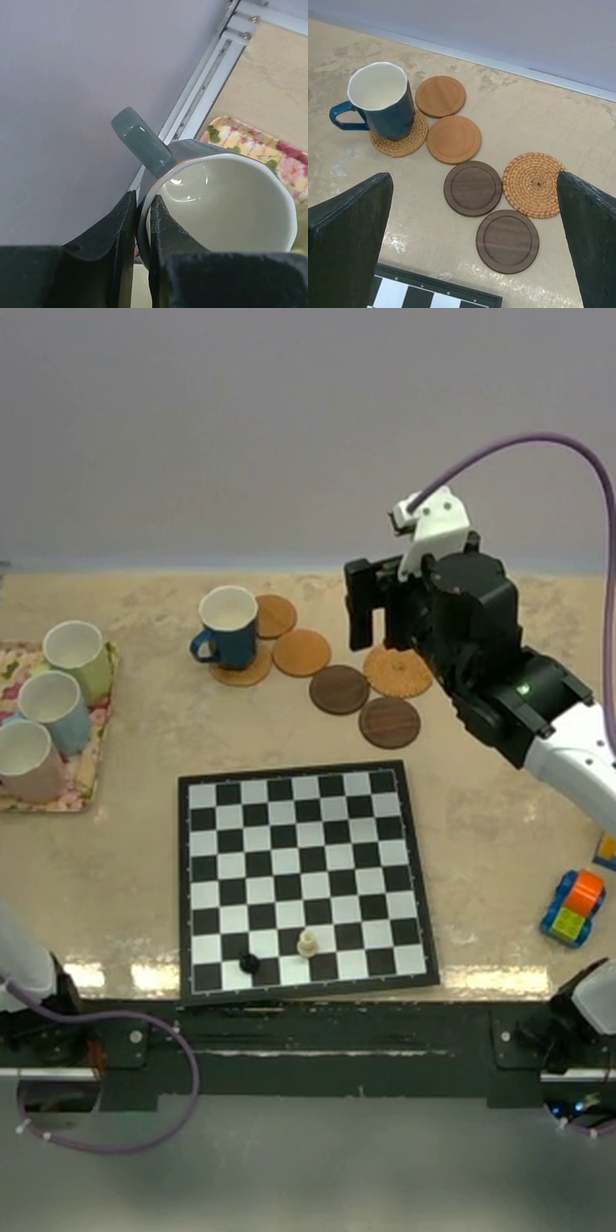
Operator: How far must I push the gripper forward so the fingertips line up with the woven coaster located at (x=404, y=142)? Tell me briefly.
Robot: Still 24.9 cm.
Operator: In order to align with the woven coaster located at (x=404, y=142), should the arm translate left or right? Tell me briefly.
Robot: My answer: left.
